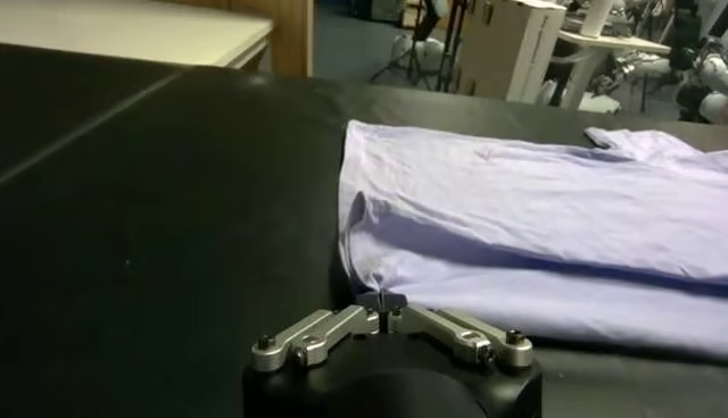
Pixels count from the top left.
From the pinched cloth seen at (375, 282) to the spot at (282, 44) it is 104.5cm.
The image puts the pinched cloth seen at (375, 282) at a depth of 26.5cm.
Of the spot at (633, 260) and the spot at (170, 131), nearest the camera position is the spot at (633, 260).
